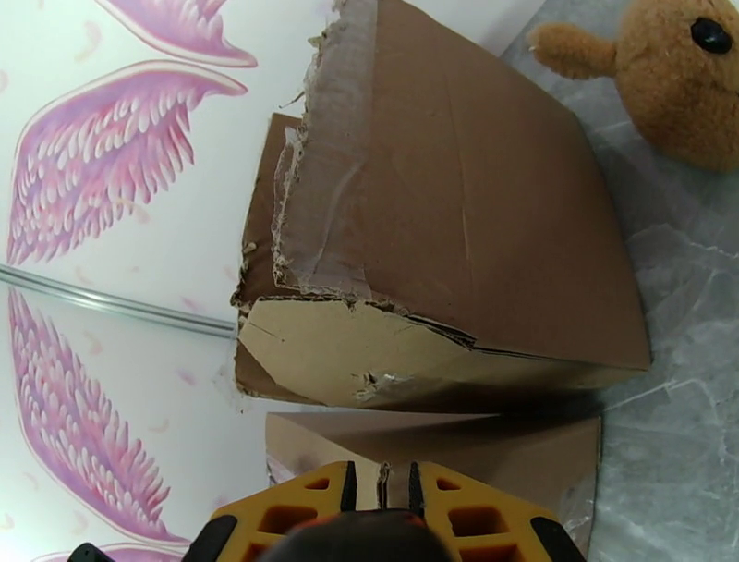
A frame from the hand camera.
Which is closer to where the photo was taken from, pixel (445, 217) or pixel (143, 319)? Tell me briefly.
Closer: pixel (445, 217)
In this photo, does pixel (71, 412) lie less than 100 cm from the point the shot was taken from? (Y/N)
Y
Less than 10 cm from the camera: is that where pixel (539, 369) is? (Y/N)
N
